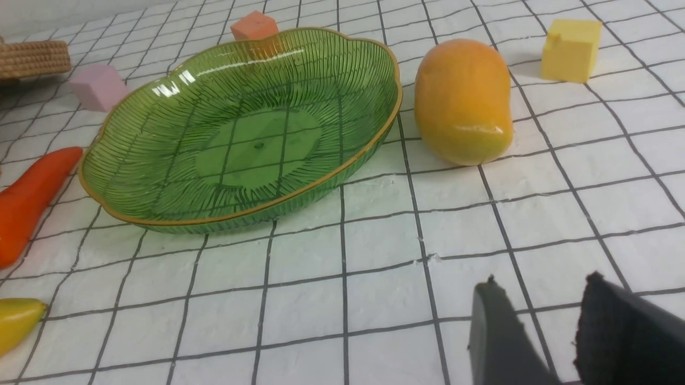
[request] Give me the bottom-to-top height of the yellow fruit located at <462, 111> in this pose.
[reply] 56 mm
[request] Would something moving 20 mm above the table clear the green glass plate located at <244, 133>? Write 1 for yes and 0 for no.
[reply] 0
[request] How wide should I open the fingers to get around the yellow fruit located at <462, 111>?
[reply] 60 mm
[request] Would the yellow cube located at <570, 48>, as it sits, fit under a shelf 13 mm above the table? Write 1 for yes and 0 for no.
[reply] 0
